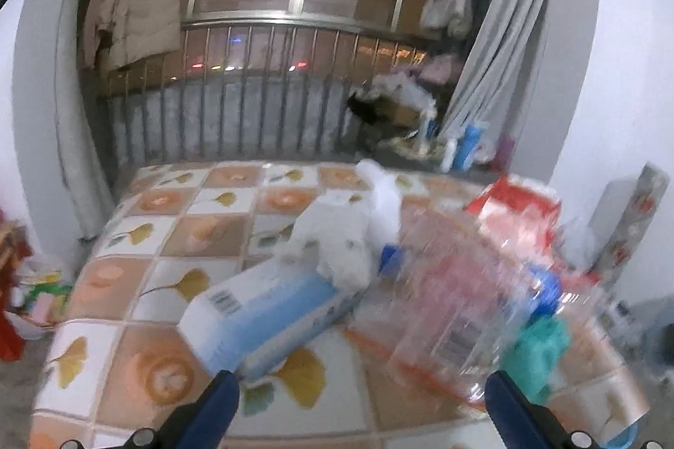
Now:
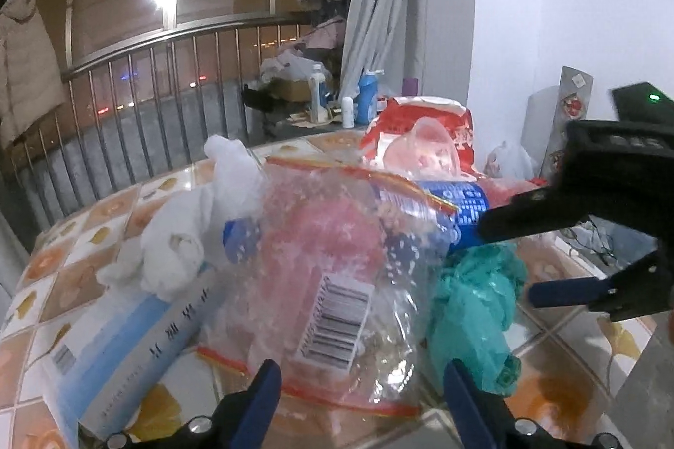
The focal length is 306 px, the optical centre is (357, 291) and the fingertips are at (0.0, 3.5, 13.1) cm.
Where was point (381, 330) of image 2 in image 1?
[483, 353]
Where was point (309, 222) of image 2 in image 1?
[454, 271]
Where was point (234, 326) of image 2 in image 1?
[384, 323]
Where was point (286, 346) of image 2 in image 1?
[425, 346]
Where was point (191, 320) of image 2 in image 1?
[342, 306]
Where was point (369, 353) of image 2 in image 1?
[474, 365]
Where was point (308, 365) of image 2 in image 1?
[437, 362]
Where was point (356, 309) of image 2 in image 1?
[473, 336]
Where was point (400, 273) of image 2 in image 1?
[502, 321]
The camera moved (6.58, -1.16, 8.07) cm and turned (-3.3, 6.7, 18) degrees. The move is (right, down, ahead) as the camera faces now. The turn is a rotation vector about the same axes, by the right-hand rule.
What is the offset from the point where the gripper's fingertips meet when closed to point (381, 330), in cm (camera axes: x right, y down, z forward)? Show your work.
Match in image 1: (483, 353)
Lens distortion: too large to triangulate
Depth: about 14.2 cm
Right of the camera = (x - centre x) * depth / focal length = (381 - 357) * 14.2 / 306 = 1.1 cm
Down from the camera = (y - centre y) * depth / focal length = (330 - 291) * 14.2 / 306 = 1.8 cm
Offset = (right, down, depth) - fingertips = (1.1, 1.8, 14.2) - (0.0, 3.5, 13.1) = (1.1, -1.7, 1.1) cm
Would the fingertips close on that exact spot? no
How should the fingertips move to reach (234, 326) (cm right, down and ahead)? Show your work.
Match in image 1: (384, 323)
Lens distortion: small
With the camera's turn undone = (384, 323) rotated by (3.3, -6.7, -18) degrees = (354, 301)
Parallax in x = 354 - 234 = 120 px
Pixels from centre = 354 - 357 = -3 px
Depth = (focal length * move right - pixels from centre * move ahead) / parallax = (306 * 6.58 - (-3) * 8.07) / 120 = (2013.48 - (-24.21)) / 120 = 2037.69 / 120 = 17.0 cm
Right of the camera: about -7.2 cm
Down from the camera: about 2.1 cm
Offset = (right, down, depth) - fingertips = (-7.2, 2.1, 17.0) - (0.0, 3.5, 13.1) = (-7.2, -1.4, 3.9) cm
Would the fingertips close on that exact spot? no
